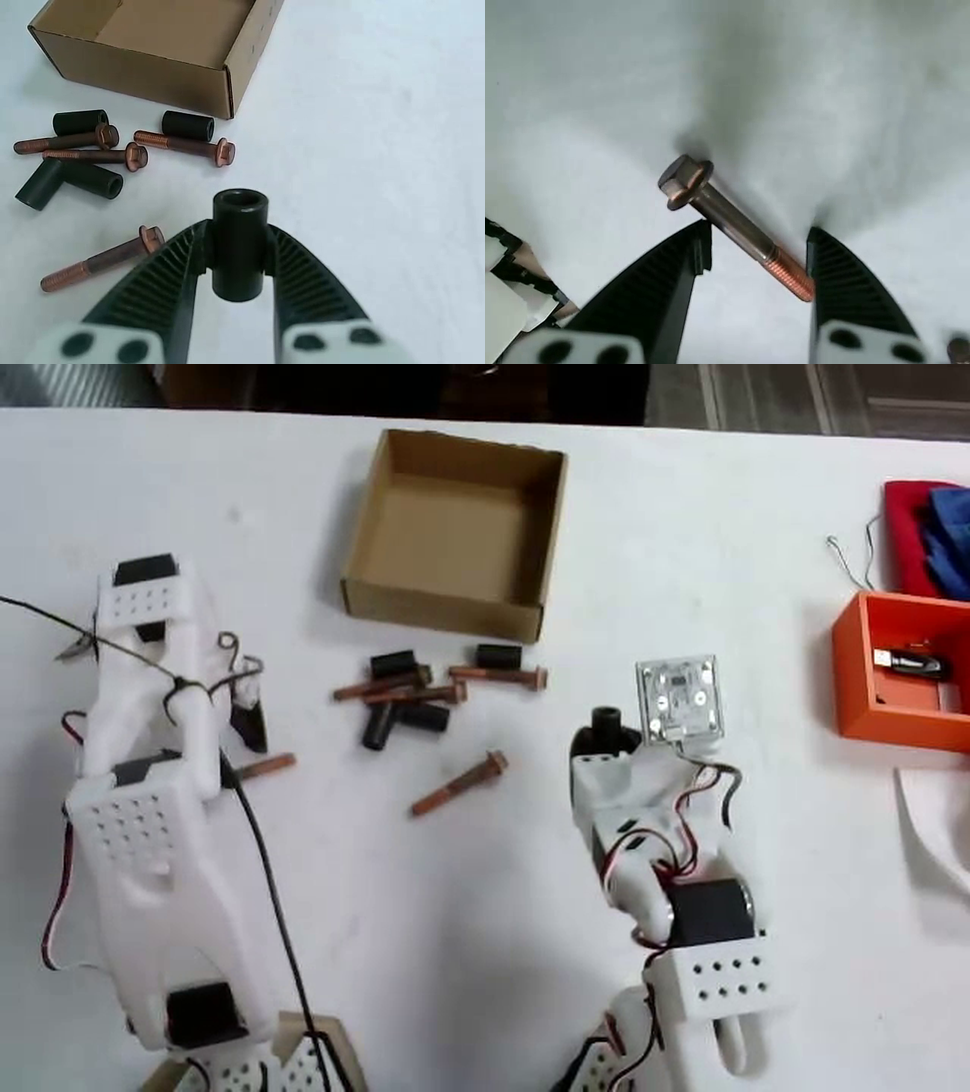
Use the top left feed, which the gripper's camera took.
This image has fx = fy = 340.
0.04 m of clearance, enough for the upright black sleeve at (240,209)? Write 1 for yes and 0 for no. 1
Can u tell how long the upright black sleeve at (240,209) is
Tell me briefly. A ruler laid along the upright black sleeve at (240,209) would read about 0.046 m.
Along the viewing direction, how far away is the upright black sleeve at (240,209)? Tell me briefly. The distance from the camera to the upright black sleeve at (240,209) is 0.128 m.
